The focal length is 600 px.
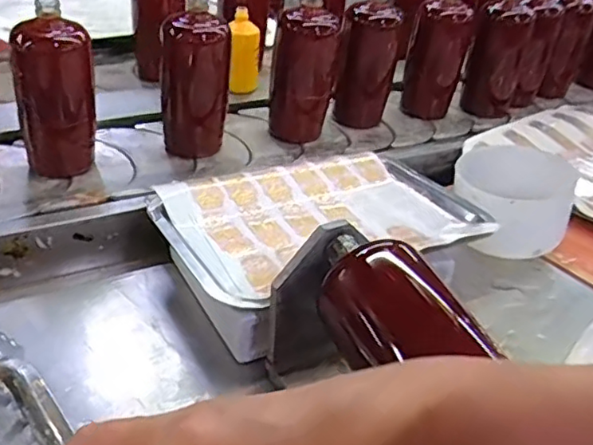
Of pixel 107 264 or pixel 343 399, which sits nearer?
pixel 343 399

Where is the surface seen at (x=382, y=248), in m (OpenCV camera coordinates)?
(0.059, 0.018, 0.417)

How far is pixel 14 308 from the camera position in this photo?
0.543 m

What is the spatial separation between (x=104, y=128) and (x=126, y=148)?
0.058 metres

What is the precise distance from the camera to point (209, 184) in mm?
631

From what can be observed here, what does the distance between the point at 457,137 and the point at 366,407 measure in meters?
0.742

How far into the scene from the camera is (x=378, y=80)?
901 millimetres

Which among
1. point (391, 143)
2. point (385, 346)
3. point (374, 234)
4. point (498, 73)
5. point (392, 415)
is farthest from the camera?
point (498, 73)

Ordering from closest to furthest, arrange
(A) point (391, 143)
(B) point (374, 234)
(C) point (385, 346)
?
(C) point (385, 346)
(B) point (374, 234)
(A) point (391, 143)

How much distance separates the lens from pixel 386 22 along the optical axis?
84.3cm

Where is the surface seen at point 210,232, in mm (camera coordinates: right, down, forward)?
(-84, 10, 579)

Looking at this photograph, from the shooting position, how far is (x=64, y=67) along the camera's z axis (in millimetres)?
639

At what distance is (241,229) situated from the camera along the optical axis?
590 mm

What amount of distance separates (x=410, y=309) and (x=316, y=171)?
1.044 feet

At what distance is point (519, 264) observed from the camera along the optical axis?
65.1 cm

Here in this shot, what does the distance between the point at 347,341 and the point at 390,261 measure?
0.061m

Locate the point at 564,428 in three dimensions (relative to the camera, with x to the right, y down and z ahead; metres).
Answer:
(0.099, 0.076, 0.228)

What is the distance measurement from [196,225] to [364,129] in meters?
0.391

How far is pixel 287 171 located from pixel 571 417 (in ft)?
1.576

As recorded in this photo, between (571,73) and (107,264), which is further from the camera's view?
(571,73)

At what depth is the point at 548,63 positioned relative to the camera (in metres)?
1.147

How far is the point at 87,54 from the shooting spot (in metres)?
0.646
